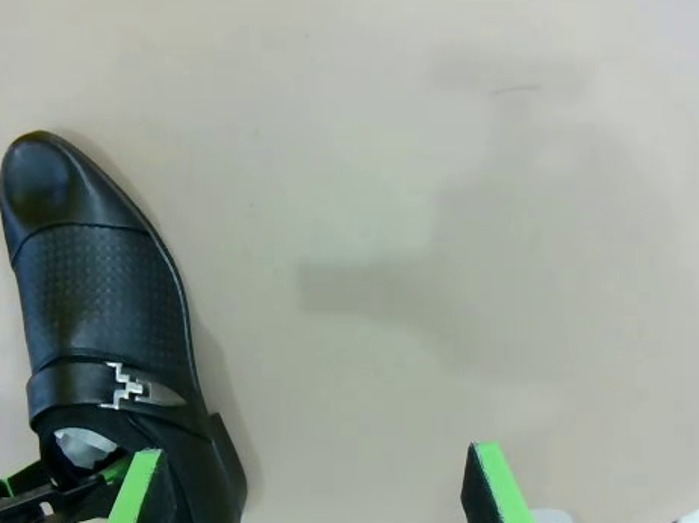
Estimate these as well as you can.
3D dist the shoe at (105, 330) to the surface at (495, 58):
10 inches
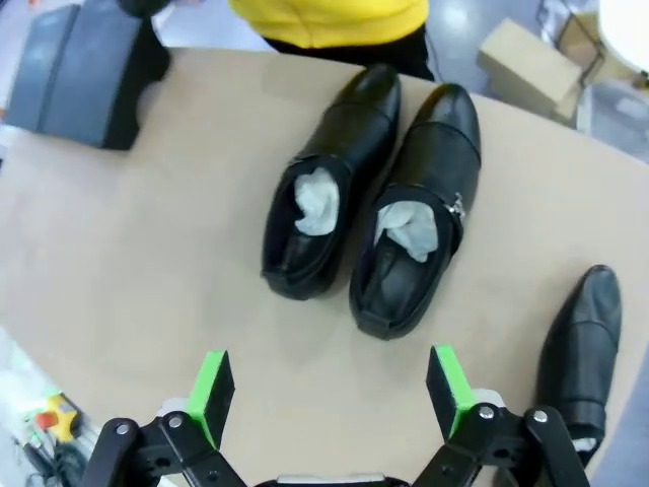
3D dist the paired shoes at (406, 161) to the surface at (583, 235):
9 inches
